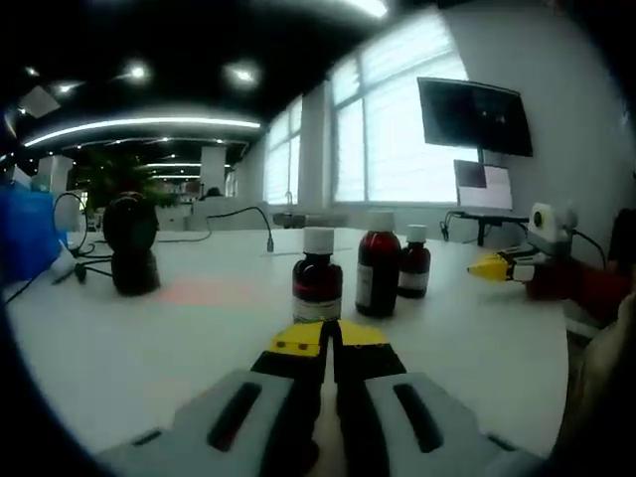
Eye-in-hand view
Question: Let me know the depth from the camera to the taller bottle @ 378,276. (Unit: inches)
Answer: 8.2

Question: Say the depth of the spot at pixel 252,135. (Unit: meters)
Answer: 3.839

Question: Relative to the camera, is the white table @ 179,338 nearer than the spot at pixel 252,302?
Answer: Yep

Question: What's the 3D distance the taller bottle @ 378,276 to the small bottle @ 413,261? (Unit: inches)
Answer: 2.9

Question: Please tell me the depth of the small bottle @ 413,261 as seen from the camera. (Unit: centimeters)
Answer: 25.3

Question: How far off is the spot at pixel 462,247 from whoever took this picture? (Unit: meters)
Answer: 0.641

